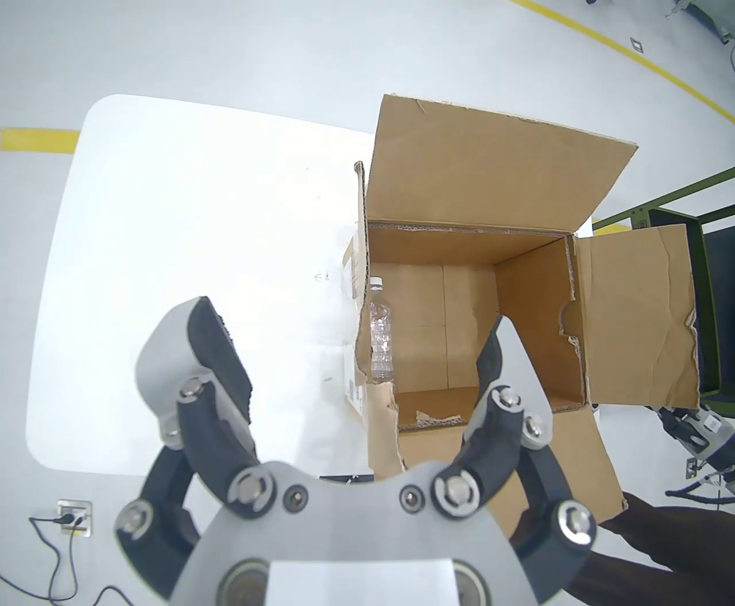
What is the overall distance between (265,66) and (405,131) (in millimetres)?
1314

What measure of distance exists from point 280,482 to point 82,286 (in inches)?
20.00

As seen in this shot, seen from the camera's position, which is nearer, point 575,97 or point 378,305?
point 378,305

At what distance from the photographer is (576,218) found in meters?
0.347

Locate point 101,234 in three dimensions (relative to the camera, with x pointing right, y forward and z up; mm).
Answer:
(-388, 393, 109)

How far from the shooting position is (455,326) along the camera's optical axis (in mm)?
487

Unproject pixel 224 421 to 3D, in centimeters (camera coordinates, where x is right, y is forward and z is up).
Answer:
(-3.9, 8.0, -3.4)

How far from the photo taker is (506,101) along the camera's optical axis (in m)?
1.377

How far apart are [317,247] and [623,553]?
1.981m

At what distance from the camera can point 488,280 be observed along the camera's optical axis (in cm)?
50.9

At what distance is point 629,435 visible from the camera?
4.236 ft

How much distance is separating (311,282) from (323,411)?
209 millimetres

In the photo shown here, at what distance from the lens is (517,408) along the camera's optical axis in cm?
8.0

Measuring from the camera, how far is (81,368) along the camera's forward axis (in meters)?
0.370

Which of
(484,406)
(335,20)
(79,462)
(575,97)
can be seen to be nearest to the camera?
(484,406)

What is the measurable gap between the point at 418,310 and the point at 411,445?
242 mm

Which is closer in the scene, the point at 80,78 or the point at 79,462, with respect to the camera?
the point at 79,462

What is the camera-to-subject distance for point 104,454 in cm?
36.4

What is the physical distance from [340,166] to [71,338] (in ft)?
1.634

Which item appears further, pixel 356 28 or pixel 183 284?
pixel 356 28

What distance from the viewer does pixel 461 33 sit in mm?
1375

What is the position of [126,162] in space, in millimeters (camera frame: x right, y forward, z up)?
(-368, 410, 228)

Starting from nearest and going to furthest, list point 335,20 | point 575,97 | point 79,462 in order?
point 79,462 < point 335,20 < point 575,97
